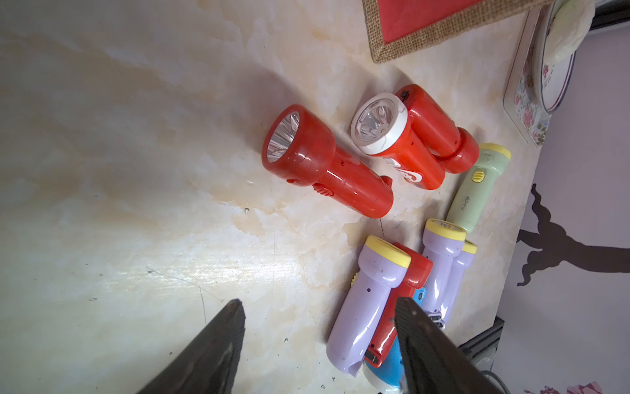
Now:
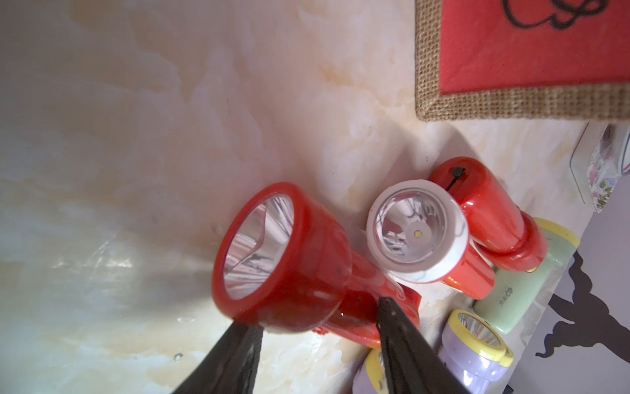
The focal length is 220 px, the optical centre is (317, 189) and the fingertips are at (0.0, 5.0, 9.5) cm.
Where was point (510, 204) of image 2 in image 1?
[443, 115]
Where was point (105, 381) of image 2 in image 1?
[210, 216]
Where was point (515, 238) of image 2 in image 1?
[453, 141]
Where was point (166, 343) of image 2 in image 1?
[240, 198]
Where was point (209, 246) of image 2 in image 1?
[259, 135]
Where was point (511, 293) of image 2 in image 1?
[468, 200]
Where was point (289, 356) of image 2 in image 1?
[311, 229]
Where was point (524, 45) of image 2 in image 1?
[420, 3]
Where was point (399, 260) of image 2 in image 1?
[370, 138]
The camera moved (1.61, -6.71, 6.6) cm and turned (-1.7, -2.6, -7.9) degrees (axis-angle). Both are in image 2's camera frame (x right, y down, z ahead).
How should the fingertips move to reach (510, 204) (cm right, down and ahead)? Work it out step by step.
Match in image 1: (443, 115)
Lens distortion: small, but non-square pixels can throw off triangulation
Estimated depth: about 14.8 cm
Right of the camera = (x - centre x) * depth / focal length = (510 - 317) * 14.8 / 220 = 13.0 cm
Down from the camera = (y - centre y) * depth / focal length = (204 - 189) * 14.8 / 220 = 1.0 cm
Offset = (right, down, depth) - fingertips = (13.0, 1.0, 14.8) - (0.0, 5.0, 9.5) = (13.0, -4.0, 5.3) cm
If I closed now, would that point be between the fingertips? no
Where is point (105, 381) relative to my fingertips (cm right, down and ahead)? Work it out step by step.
Match in image 1: (210, 216)
Lens distortion: small
Without the rotation = (210, 216) rotated by (1.7, 2.6, 7.9) degrees = (220, 195)
Parallax in y = 195 - 381 = -186 px
Pixels from centre = 195 - 189 = 6 px
Depth = (focal length * move down - pixels from centre * move ahead) / parallax = (220 * (-6.71) - 6 * 6.6) / (-186) = (-1476.2 - 39.6) / (-186) = -1515.8 / (-186) = 8.1 cm
Right of the camera: about -7.8 cm
Down from the camera: about 6.6 cm
Offset = (right, down, depth) - fingertips = (-7.8, 6.6, 8.1) - (0.0, 5.0, 9.5) = (-7.8, 1.6, -1.4) cm
If I closed now, would that point be between the fingertips? no
